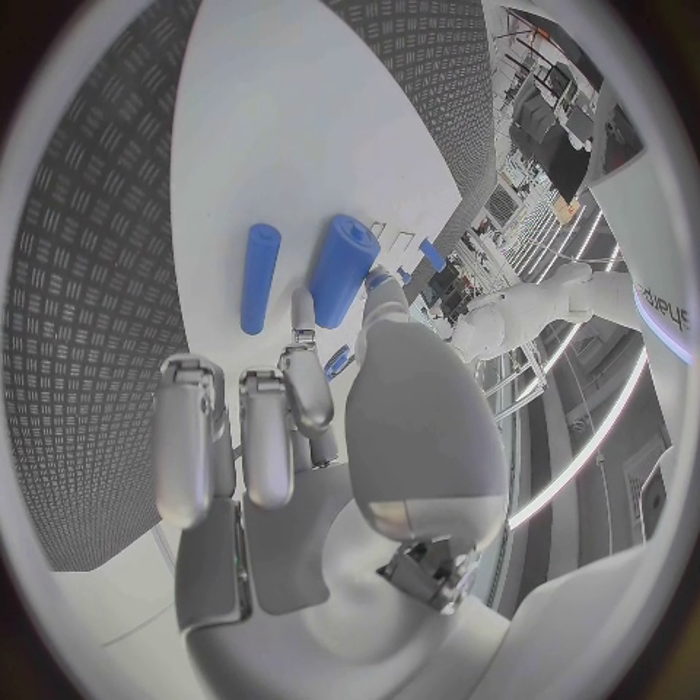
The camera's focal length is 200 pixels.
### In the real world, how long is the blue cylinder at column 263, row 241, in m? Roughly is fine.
0.05 m.

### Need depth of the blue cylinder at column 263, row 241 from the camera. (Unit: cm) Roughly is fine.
7 cm.

